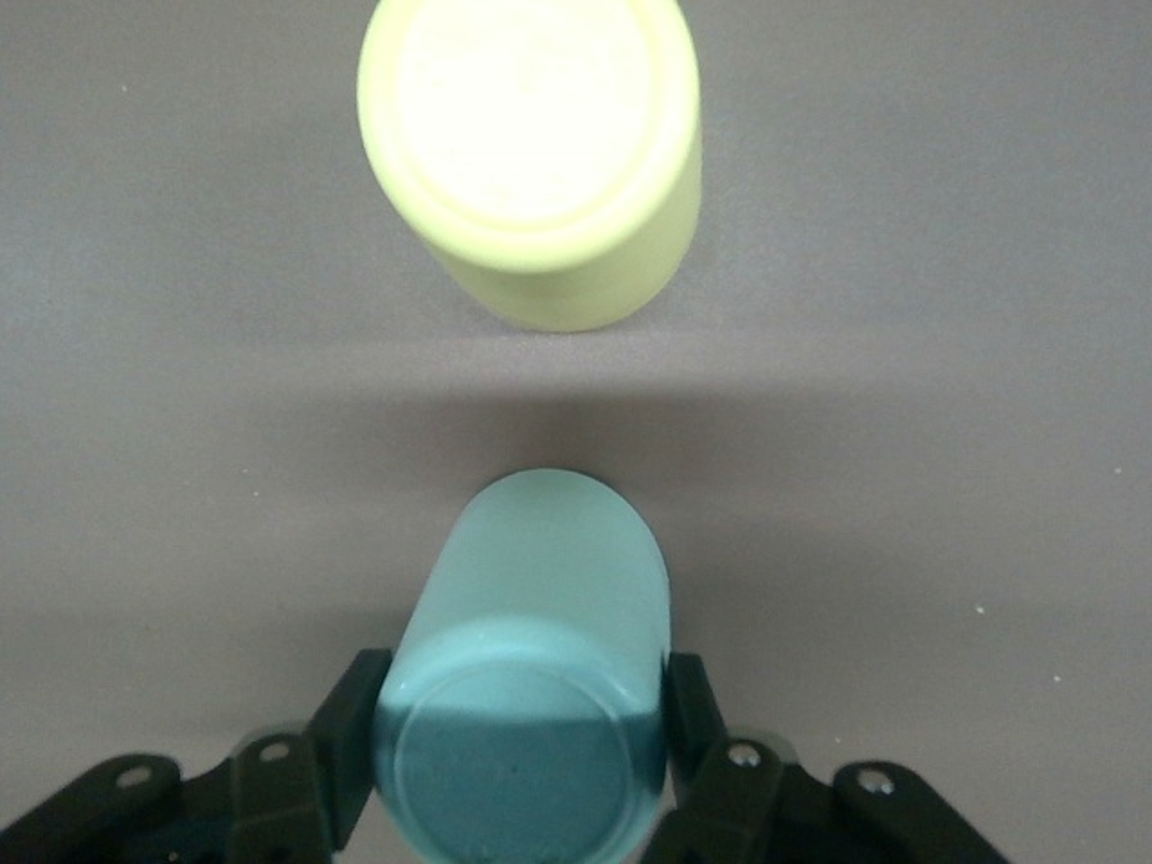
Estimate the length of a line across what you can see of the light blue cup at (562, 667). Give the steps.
Actual span ≈ 5.0 cm
Edges: (394, 661), (660, 672)
Span in pixels = √((660 − 394)² + (672 − 661)²) = 266 px
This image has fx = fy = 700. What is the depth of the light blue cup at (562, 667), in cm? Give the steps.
Depth = focal length × actual span / span in pixels = 700 × 5.0 / 266 = 13.2 cm
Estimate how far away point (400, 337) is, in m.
0.200
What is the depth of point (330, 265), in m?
0.198
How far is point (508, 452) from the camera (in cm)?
20.3
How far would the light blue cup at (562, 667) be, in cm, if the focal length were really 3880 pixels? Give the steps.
Depth = focal length × actual span / span in pixels = 3880 × 5.0 / 266 = 72.9 cm
